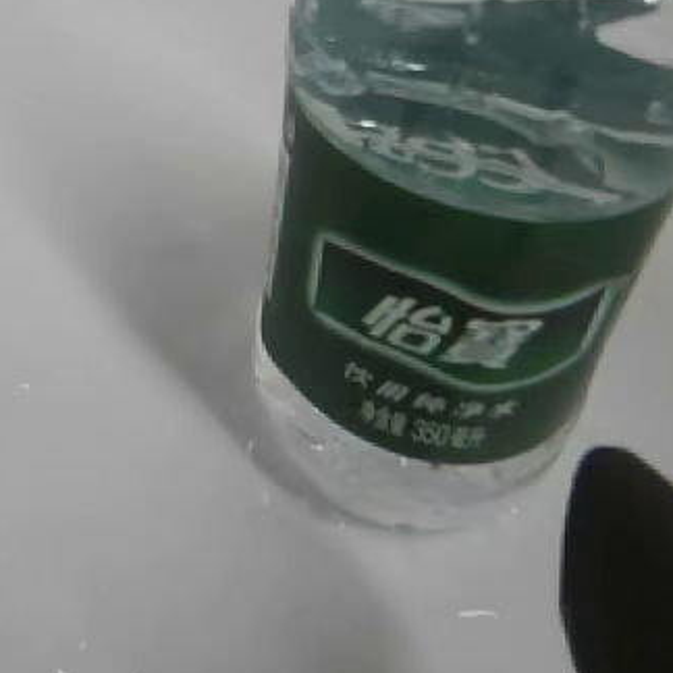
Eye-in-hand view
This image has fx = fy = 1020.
In the camera image, which side of the gripper is the bottle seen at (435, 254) on: left or right?
(A) right (B) left
(A)
Does the green label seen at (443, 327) appear to the left of the jaws?
(A) Yes (B) No
(B)
